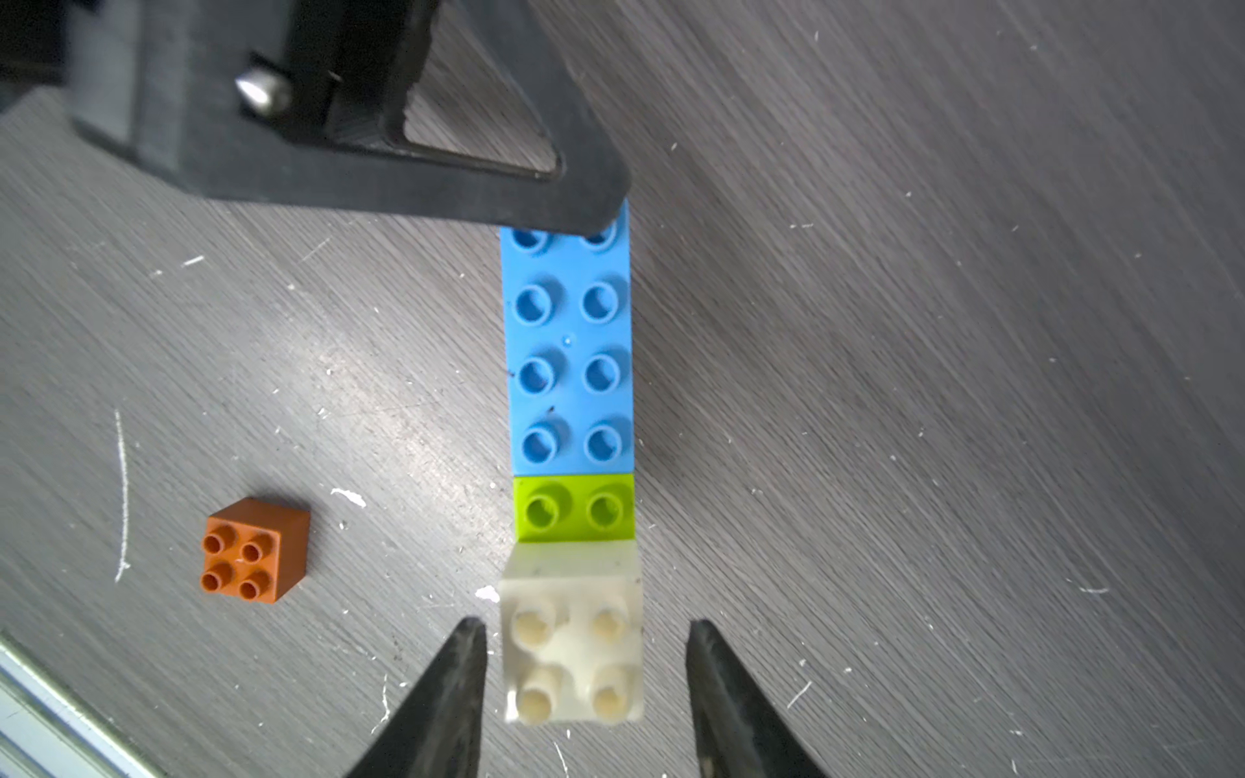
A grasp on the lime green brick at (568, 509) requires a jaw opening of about 0.015 m.
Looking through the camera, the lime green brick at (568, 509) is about 0.106 m away.
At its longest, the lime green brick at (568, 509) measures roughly 0.029 m.
